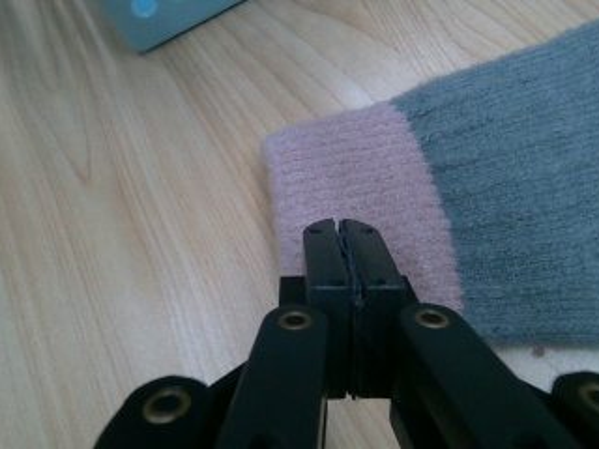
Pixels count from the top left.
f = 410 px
> Which is the more faraway one, point column 223, row 120 or point column 285, row 266?
point column 223, row 120
> Say how much deeper point column 326, row 92 sits than point column 425, row 429.
about 10.0 centimetres
> Which one is less deep in the scene, point column 137, row 244 or point column 45, row 27?
point column 137, row 244
> Tell me the distance between point column 45, row 27 and point column 223, row 120.
about 10.5 centimetres
> How far does the camera sit from point column 17, row 405?
about 13.8 centimetres
